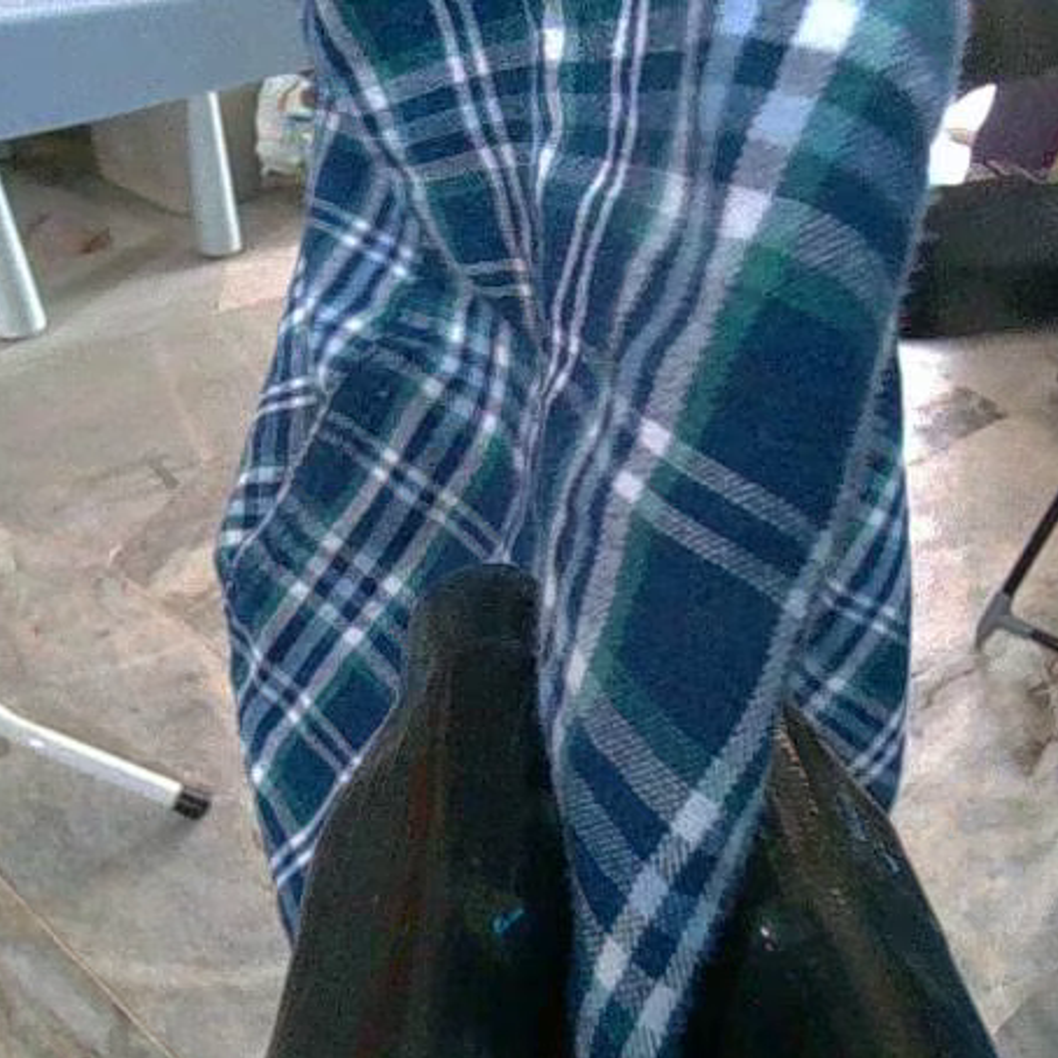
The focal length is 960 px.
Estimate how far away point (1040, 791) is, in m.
1.041
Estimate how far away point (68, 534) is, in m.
1.129
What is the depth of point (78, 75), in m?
0.362
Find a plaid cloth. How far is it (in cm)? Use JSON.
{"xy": [586, 339], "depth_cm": 7.2}
